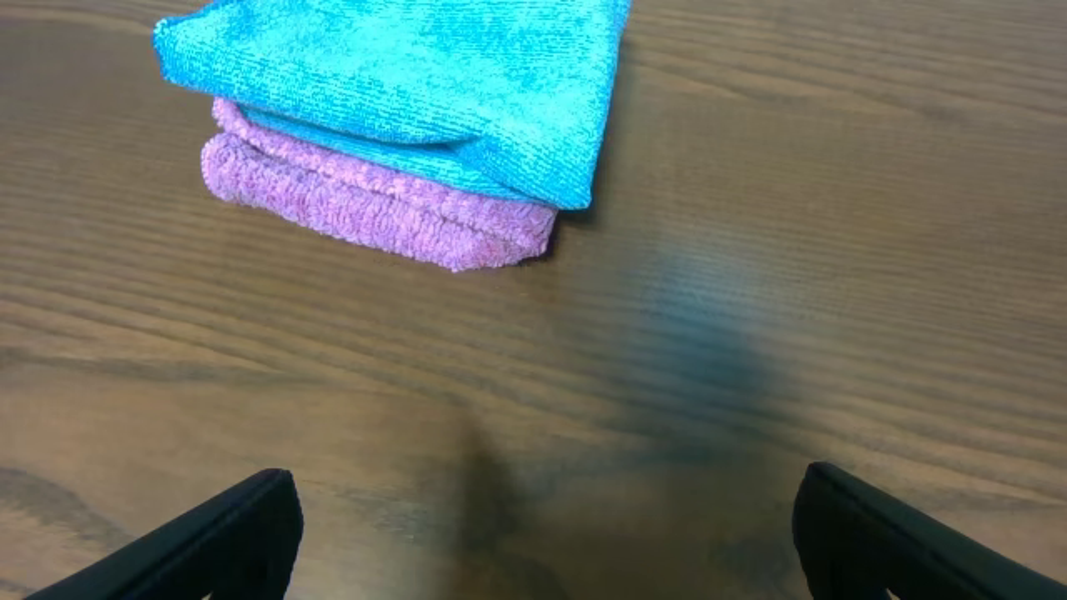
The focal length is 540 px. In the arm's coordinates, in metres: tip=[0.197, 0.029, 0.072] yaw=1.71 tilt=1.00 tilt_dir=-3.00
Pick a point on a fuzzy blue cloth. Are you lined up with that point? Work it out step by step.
Fuzzy blue cloth: at (445, 89)
Where the gripper would land if lowered straight down: (532, 549)
Error right in the picture ≈ -0.032 m
Error up in the picture ≈ 0.135 m
Picture right, in the arm's axes = (cos(yaw), sin(yaw)) = (cos(1.71), sin(1.71)) = (-0.139, 0.990)
Picture up, in the arm's axes = (-sin(yaw), cos(yaw)) = (-0.990, -0.139)
Move = error right * picture right + error up * picture up = -0.032 * (-0.139, 0.990) + 0.135 * (-0.990, -0.139) = (-0.129, -0.050) m
New position = tip + move = (0.197, 0.029) + (-0.129, -0.050) = (0.068, -0.021) m
Length of the move = sqrt((-0.129)^2 + (-0.050)^2) = 0.138 m
Lined up (within 0.02 m)? 0.138 >= 0.02, so no
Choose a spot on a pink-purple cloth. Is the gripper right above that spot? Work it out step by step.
Pink-purple cloth: at (390, 210)
Where the gripper would land if lowered straight down: (532, 549)
Error right in the picture ≈ -0.059 m
Error up in the picture ≈ 0.120 m
Picture right, in the arm's axes = (cos(yaw), sin(yaw)) = (cos(1.71), sin(1.71)) = (-0.139, 0.990)
Picture up, in the arm's axes = (-sin(yaw), cos(yaw)) = (-0.990, -0.139)
Move = error right * picture right + error up * picture up = -0.059 * (-0.139, 0.990) + 0.120 * (-0.990, -0.139) = (-0.111, -0.075) m
New position = tip + move = (0.197, 0.029) + (-0.111, -0.075) = (0.086, -0.046) m
Length of the move = sqrt((-0.111)^2 + (-0.075)^2) = 0.134 m
Lined up (within 0.02 m)? 0.134 >= 0.02, so no
